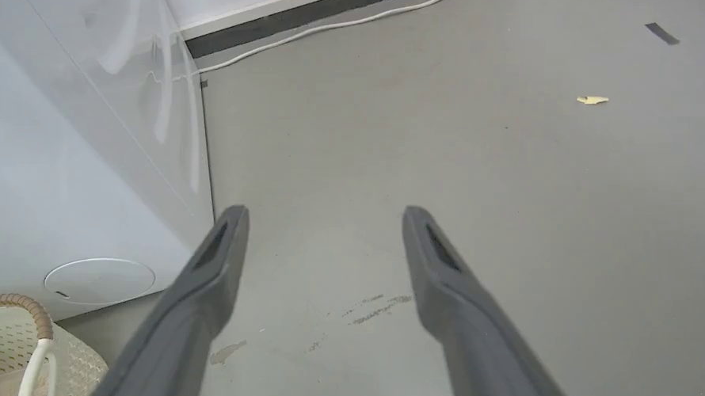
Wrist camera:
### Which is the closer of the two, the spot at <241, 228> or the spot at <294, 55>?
spot at <241, 228>

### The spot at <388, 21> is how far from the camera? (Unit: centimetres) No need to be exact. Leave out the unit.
79

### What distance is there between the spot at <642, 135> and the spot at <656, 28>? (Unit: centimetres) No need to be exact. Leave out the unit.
27

